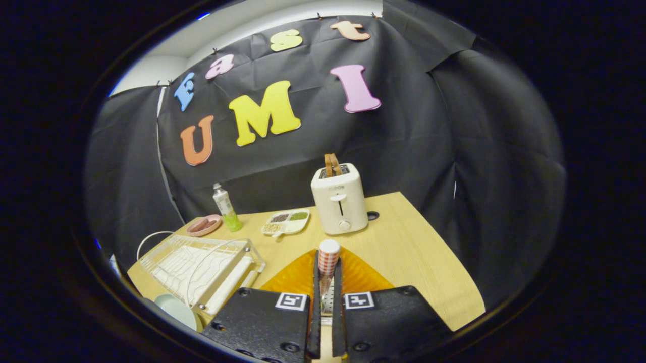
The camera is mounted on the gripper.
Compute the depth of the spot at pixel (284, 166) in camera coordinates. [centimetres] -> 71.0 cm.
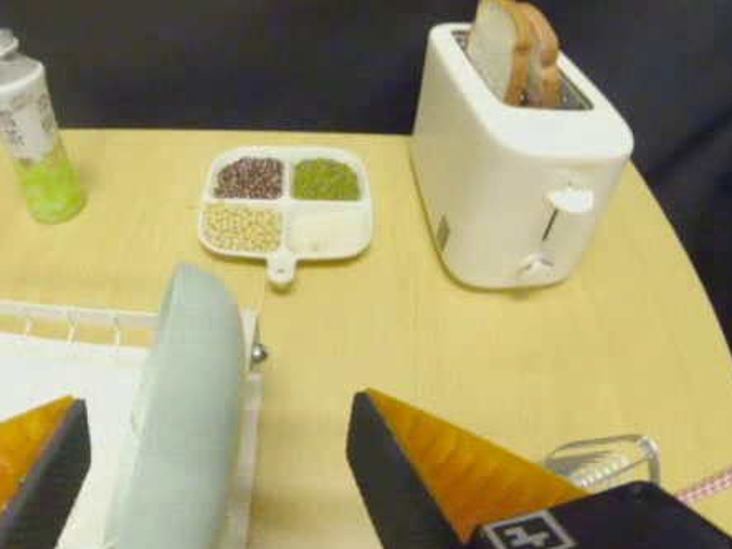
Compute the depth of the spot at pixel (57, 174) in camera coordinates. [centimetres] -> 43.4 cm.
